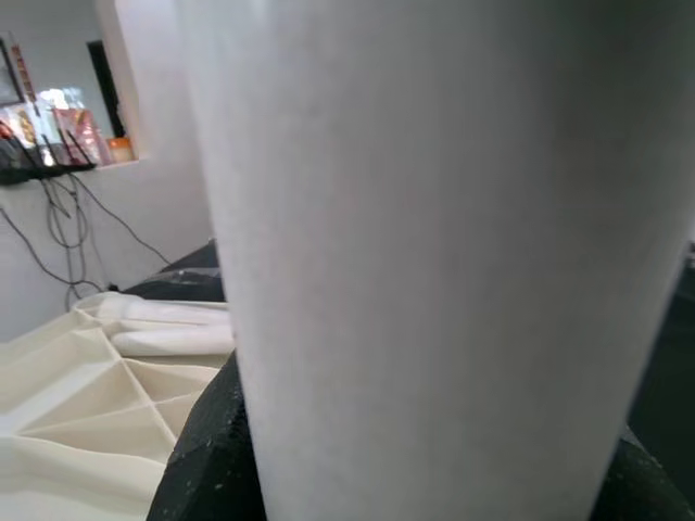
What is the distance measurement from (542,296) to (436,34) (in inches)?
1.15

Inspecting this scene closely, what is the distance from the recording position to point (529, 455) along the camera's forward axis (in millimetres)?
57

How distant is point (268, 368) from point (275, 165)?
0.027 metres

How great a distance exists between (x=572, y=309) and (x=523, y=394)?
0.012 metres

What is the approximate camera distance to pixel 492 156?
0.043 metres

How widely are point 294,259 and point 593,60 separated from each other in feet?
0.118

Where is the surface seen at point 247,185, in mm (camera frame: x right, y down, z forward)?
(-12, -8, 51)

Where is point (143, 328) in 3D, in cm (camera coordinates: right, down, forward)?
(-20.8, 7.4, 45.0)

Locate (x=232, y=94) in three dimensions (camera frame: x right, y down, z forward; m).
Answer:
(-0.013, -0.018, 0.049)

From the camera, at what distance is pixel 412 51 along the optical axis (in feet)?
0.135

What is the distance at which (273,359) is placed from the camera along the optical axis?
0.189ft

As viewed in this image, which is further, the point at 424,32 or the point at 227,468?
the point at 227,468

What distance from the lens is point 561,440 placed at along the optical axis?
57mm

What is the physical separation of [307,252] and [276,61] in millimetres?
20

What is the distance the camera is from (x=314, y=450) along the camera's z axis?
0.059 m

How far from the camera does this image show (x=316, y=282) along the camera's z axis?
0.051m

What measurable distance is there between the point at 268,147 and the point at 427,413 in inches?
1.43

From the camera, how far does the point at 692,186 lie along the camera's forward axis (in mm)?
49

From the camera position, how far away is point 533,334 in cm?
5.0

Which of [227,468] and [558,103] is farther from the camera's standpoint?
[227,468]
